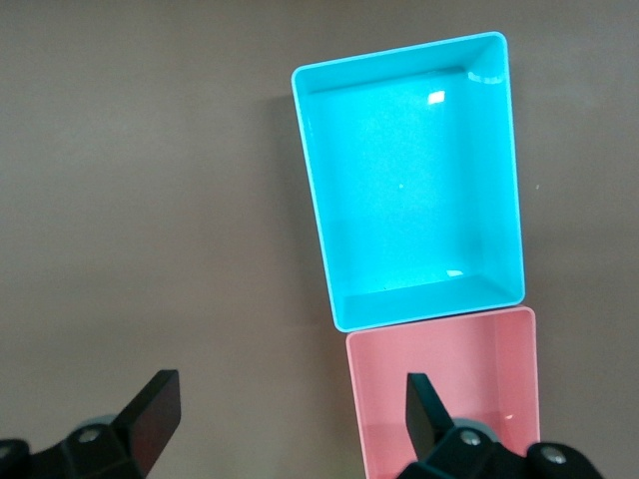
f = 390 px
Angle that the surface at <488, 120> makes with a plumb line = 3°
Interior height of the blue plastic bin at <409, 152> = 10.1 centimetres
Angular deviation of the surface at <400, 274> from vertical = 89°
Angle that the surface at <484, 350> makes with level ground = 0°
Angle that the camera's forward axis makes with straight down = 10°
